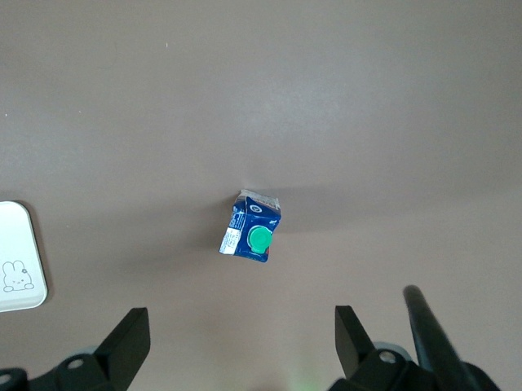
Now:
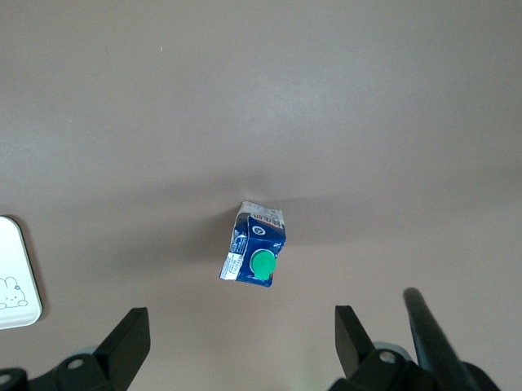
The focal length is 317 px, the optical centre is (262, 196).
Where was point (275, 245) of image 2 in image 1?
[271, 222]
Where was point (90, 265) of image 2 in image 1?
[95, 250]
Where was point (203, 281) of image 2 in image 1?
[202, 266]
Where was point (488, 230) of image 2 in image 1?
[474, 220]
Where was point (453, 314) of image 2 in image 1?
[442, 301]
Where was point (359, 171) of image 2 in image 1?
[351, 162]
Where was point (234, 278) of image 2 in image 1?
[232, 253]
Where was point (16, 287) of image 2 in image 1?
[23, 270]
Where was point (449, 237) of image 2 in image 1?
[437, 226]
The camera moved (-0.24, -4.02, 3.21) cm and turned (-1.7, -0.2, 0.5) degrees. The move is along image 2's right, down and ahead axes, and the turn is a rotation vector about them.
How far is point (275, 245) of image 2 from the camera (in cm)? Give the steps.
Same point in image 1: (271, 222)
Lens distortion: small
Corrected for the turn = (271, 222) rotated by (1.7, 0.2, -0.5) degrees = (272, 212)
Shift in y = 212 - 245 = -33 px
Pixels from centre = 212 - 196 = 16 px
Depth = (focal length × move down - pixels from centre × move ahead) / shift = (317 × (-4.02) - 16 × 3.21) / (-33) = (-1274.34 - 51.36) / (-33) = -1325.7 / (-33) = 40.2 cm
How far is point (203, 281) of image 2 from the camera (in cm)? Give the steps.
Same point in image 1: (202, 266)
Lens distortion: small
Corrected for the turn = (202, 266) rotated by (1.7, 0.2, -0.5) degrees = (204, 257)
Shift in y = 257 - 281 = -24 px
Pixels from centre = 257 - 196 = 61 px
Depth = (focal length × move down - pixels from centre × move ahead) / shift = (317 × (-4.02) - 61 × 3.21) / (-24) = (-1274.34 - 195.81) / (-24) = -1470.15 / (-24) = 61.3 cm
